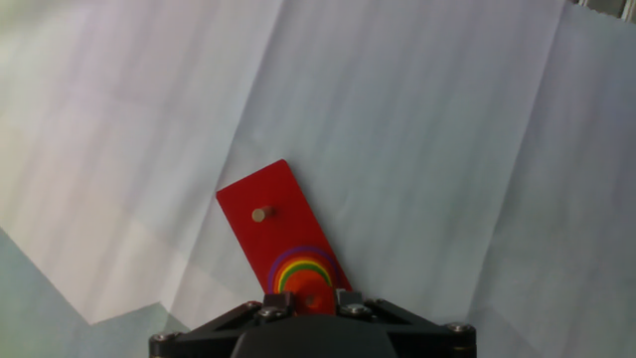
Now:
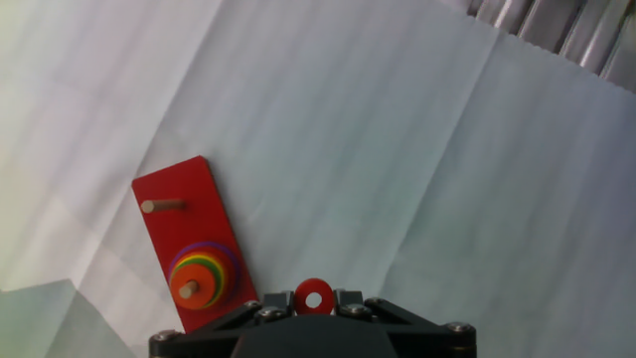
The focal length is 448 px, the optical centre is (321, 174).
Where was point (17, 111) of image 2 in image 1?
[81, 133]
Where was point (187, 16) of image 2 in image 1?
[248, 16]
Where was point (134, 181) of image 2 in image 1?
[218, 193]
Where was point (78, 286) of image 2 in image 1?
[169, 309]
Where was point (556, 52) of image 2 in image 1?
[620, 16]
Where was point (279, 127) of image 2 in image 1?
[356, 121]
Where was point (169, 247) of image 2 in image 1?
[263, 256]
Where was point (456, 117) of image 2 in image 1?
[533, 93]
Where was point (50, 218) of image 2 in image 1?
[131, 241]
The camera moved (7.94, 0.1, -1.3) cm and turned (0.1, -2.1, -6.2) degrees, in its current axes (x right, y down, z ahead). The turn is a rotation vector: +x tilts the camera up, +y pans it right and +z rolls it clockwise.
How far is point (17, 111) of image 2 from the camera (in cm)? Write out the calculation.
Same point in image 1: (81, 133)
Lens distortion: small
Corrected for the turn = (81, 133) rotated by (-0.1, 2.1, 6.2) degrees = (107, 110)
Shift in x = 107 - 17 = 90 px
Pixels from centre = 107 - 321 = -214 px
Depth = (focal length × move right - pixels from centre × move ahead) / shift = (448 × 7.94 - (-214) × (-1.3)) / 90 = (3557.12 - 278.2) / 90 = 3278.92 / 90 = 36.4 cm
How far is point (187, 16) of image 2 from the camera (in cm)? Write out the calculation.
Same point in image 1: (248, 16)
Lens distortion: small
Corrected for the turn = (248, 16) rotated by (-0.1, 2.1, 6.2) degrees = (282, 12)
Shift in x = 282 - 187 = 95 px
Pixels from centre = 282 - 321 = -39 px
Depth = (focal length × move right - pixels from centre × move ahead) / shift = (448 × 7.94 - (-39) × (-1.3)) / 95 = (3557.12 - 50.7) / 95 = 3506.42 / 95 = 36.9 cm
